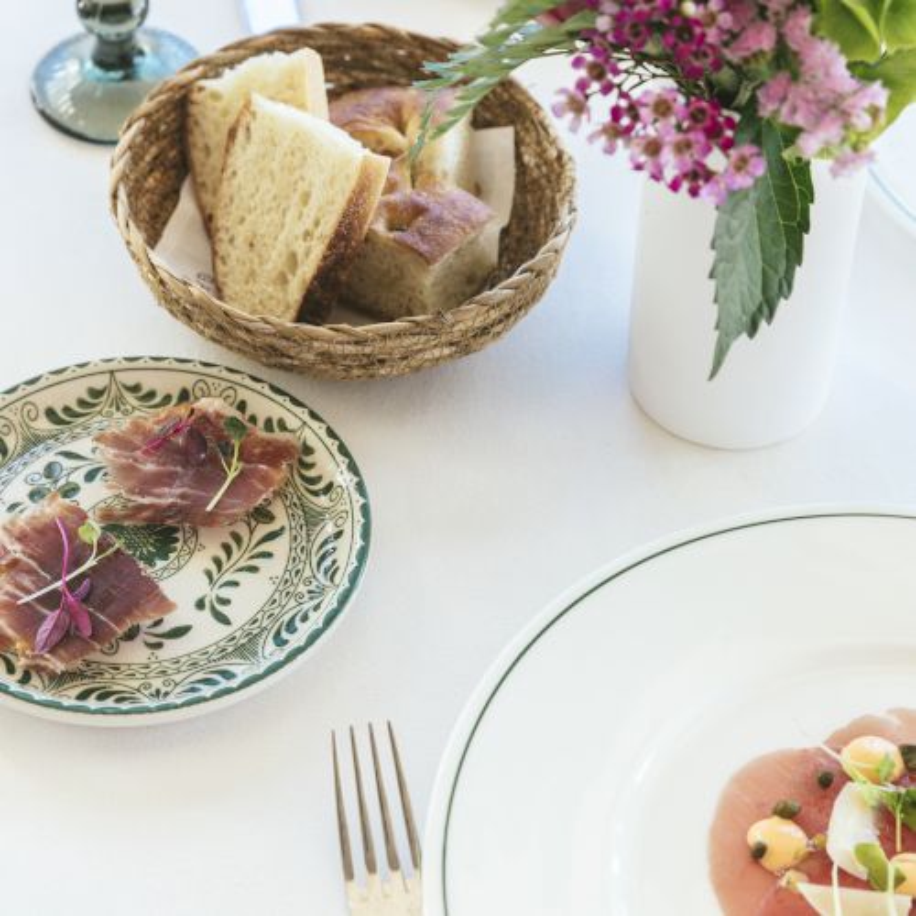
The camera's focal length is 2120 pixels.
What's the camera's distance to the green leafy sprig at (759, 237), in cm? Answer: 74.9 cm
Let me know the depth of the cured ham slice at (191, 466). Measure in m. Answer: 0.872 m
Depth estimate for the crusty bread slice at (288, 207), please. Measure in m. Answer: 0.919 m
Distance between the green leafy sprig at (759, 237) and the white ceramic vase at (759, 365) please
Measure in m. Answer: 0.127 m
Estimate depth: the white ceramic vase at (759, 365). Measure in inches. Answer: 34.2 in
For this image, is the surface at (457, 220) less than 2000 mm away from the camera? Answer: Yes
